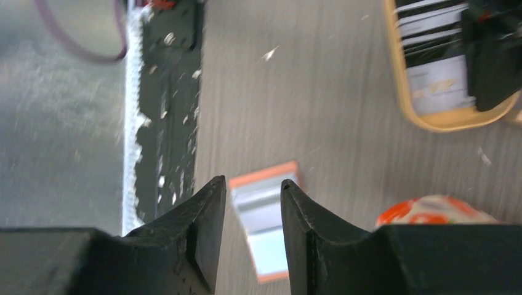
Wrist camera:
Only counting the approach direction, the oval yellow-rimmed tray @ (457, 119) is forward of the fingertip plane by 145 millimetres.
